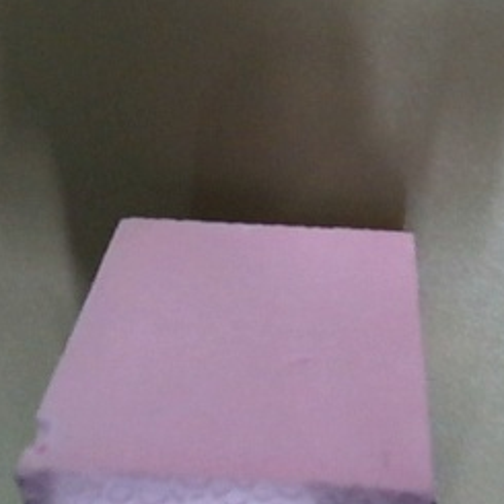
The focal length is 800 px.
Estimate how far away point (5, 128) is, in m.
0.167
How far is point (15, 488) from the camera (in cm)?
21.7
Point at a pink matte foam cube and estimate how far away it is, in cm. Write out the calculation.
Position in the image: (227, 474)
Endpoints: (25, 452), (430, 452)
Size in pixels = 430 − 25 = 405 px
Real size ≈ 5.7 cm
Depth = focal length × real size ÷ size in pixels = 800 × 5.7 ÷ 405 = 11.3 cm
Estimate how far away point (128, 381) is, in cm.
12.3
